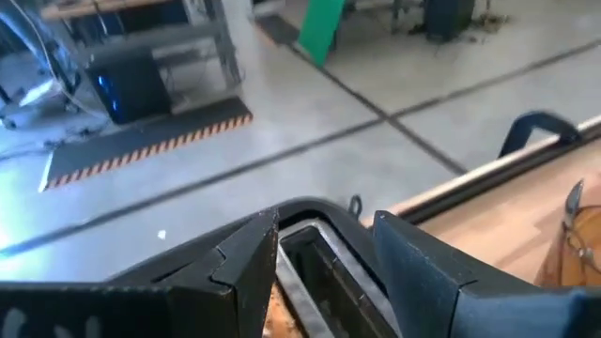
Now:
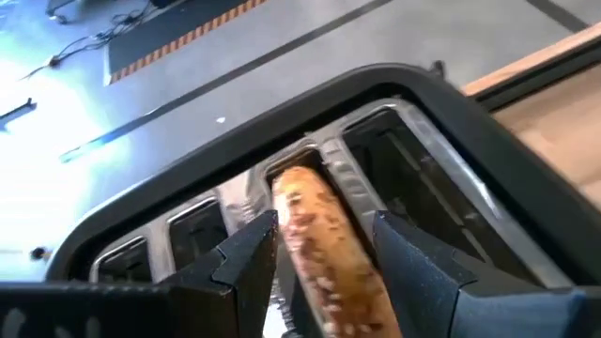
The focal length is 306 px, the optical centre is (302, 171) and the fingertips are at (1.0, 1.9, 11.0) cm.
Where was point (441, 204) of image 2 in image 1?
[356, 305]
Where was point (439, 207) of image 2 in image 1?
[355, 309]
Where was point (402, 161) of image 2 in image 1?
[323, 264]
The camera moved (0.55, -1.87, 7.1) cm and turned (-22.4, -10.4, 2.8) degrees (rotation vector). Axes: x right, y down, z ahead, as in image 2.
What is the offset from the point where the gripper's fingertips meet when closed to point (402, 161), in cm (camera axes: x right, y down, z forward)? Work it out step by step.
In image 1: (323, 264)
Lens distortion: small
With the camera's turn undone = (323, 264) rotated by (22.4, 10.4, -2.8) degrees = (380, 140)
Parallax in x = 380 - 402 = -22 px
Pixels from centre = 380 - 302 = 78 px
Depth = (focal length * move right - pixels from centre * move ahead) / parallax = (306 * 0.55 - 78 * 7.1) / (-22) = (168.3 - 553.8) / (-22) = -385.5 / (-22) = 17.5 cm
Right of the camera = (x - centre x) * depth / focal length = (402 - 302) * 17.5 / 306 = 5.7 cm
Down from the camera = (y - centre y) * depth / focal length = (161 - 171) * 17.5 / 306 = -0.6 cm
Offset = (right, down, depth) - fingertips = (5.7, -0.6, 17.5) - (1.0, 1.9, 11.0) = (4.7, -2.5, 6.5) cm
Is that point where the fingertips would close? no
